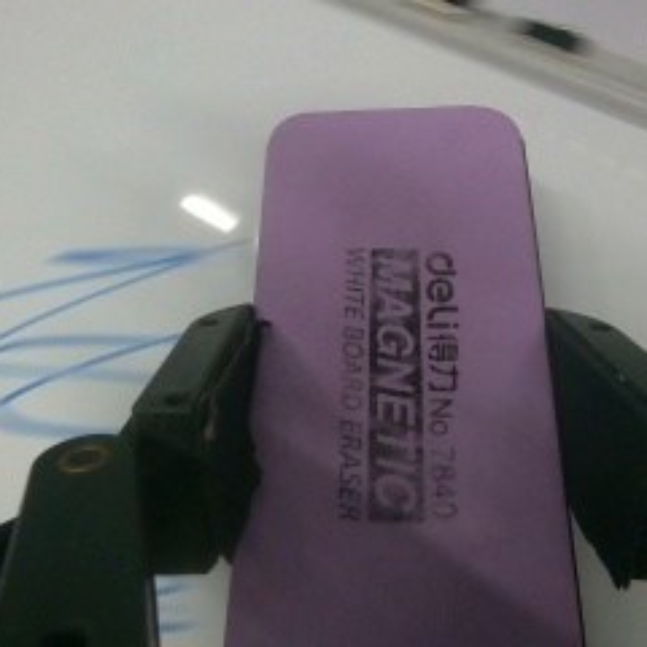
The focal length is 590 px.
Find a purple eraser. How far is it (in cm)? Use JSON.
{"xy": [405, 551], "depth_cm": 7.7}
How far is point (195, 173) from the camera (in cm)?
14.8
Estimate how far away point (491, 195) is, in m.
0.09
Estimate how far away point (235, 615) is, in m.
0.08
